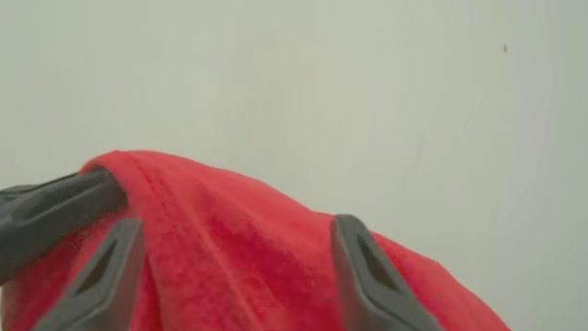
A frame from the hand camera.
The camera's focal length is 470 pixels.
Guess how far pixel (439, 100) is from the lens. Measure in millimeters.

539

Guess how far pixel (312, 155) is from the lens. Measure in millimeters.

594

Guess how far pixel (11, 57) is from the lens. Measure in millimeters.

694

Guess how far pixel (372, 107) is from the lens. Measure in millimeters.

561

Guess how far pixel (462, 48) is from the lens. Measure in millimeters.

521

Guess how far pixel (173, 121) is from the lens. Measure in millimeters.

639

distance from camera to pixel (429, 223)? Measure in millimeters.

571

